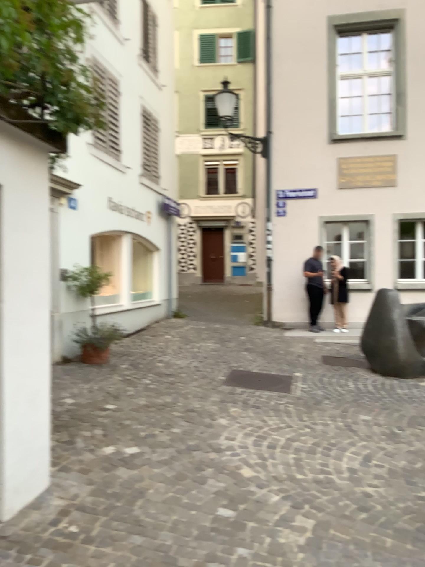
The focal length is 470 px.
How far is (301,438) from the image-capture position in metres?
4.09

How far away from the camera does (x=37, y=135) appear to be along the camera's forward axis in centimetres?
272

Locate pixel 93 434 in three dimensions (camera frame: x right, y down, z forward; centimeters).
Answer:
(-97, 122, 377)

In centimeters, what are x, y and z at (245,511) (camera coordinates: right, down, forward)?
(19, 138, 281)

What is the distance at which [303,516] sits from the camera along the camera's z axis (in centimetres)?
283

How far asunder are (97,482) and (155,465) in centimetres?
45

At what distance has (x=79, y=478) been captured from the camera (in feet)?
9.96

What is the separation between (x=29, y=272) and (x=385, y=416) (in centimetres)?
386

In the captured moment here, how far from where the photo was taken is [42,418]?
2.83 m

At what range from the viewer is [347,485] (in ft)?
10.9

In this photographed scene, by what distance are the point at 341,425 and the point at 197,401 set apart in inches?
56.8

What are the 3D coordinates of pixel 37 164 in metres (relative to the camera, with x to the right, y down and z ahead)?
(-1.04, -0.69, 2.76)

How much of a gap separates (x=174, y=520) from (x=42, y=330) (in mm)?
1342

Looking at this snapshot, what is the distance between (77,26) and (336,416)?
4039 mm

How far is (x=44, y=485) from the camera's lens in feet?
9.36

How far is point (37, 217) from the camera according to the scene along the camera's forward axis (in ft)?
9.04

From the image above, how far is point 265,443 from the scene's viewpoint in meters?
3.91
